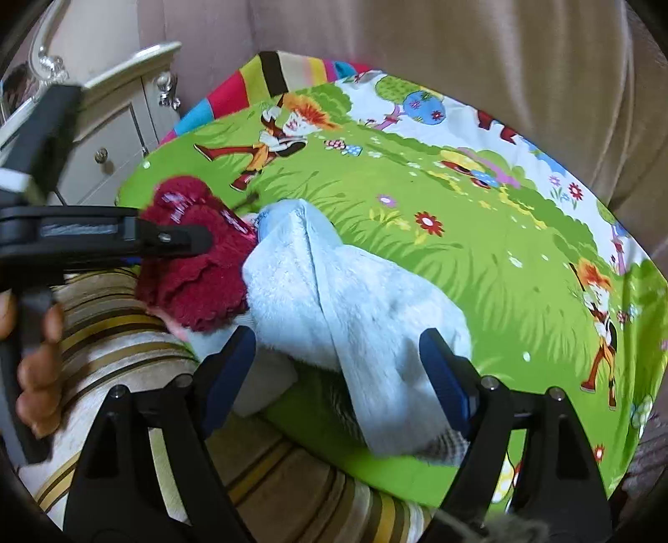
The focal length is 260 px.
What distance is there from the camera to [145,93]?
31.1 cm

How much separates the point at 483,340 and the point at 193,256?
0.246 metres

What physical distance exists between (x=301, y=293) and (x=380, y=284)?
0.051m

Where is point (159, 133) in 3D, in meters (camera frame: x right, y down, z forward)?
(-0.374, -0.264, 0.399)

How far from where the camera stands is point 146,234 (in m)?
0.095

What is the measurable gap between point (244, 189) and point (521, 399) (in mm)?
325

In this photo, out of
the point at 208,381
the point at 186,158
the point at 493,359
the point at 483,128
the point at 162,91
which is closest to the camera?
the point at 208,381

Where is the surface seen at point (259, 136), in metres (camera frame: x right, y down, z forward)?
(-0.123, -0.195, 0.364)

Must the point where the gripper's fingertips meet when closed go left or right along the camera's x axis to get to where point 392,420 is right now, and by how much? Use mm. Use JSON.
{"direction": "right", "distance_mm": 25}

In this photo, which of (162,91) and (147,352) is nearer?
(147,352)

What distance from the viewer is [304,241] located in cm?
17.2

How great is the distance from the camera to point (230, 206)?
27.8cm

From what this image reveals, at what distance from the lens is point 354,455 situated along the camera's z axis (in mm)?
145

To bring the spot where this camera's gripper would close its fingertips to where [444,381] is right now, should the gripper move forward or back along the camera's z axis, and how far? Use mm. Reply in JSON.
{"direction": "back", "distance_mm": 47}

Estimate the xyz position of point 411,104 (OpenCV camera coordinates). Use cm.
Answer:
(16.8, -34.9, 48.9)

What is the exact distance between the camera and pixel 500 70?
0.314m

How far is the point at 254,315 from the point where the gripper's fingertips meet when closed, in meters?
0.051

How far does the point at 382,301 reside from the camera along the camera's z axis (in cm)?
15.1

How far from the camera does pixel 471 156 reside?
1.397 feet

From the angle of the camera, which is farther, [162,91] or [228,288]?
[162,91]

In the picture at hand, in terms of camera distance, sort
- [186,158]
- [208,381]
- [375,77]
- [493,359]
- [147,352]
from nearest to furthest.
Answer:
1. [208,381]
2. [147,352]
3. [493,359]
4. [186,158]
5. [375,77]

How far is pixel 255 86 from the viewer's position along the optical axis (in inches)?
13.24

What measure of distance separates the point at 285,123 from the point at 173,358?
15.33 inches

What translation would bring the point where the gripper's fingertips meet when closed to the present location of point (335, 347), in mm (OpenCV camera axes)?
(-2, 10, 3)

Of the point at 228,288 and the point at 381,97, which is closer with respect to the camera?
the point at 228,288

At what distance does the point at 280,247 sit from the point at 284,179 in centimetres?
18.0

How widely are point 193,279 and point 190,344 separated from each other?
0.227ft
